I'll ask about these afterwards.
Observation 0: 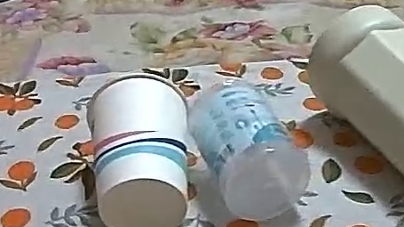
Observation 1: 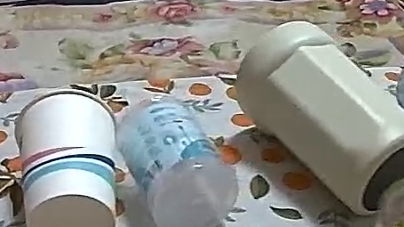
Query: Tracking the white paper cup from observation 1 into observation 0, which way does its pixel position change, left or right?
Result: right
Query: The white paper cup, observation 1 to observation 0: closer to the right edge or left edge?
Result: right edge
